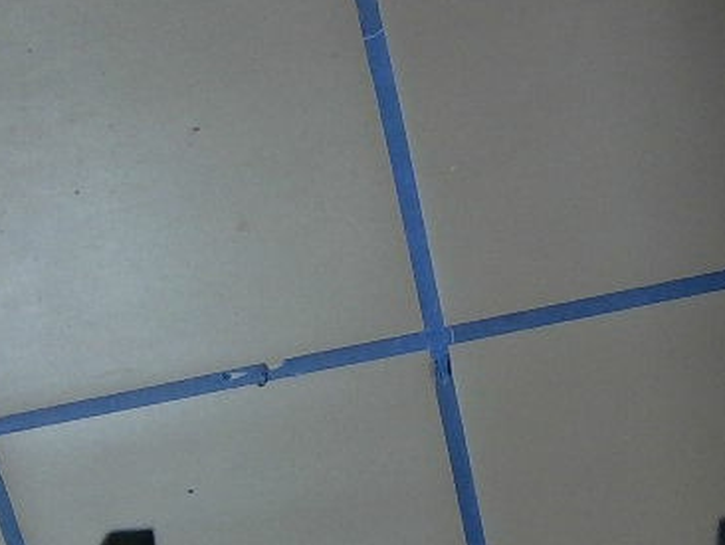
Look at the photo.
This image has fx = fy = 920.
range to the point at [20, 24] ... 43 centimetres
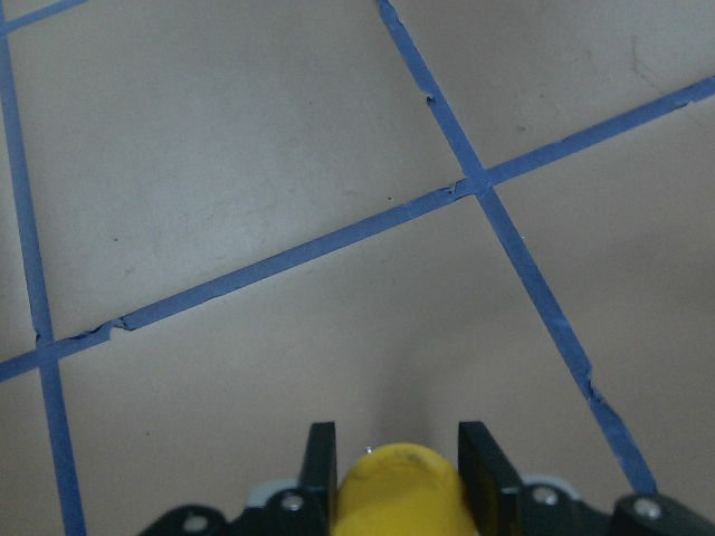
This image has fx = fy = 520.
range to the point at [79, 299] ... 28 centimetres
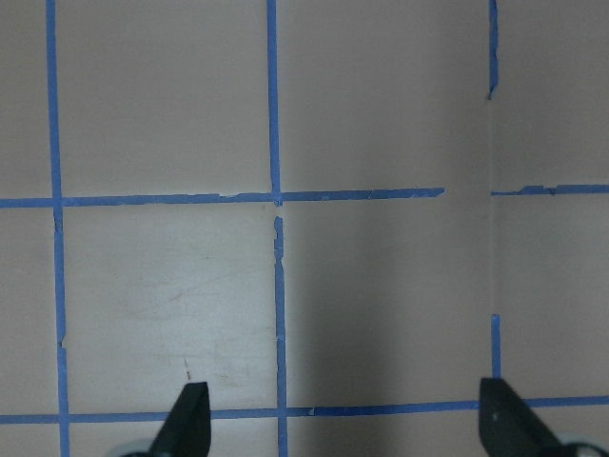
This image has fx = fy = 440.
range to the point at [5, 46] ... 48 centimetres
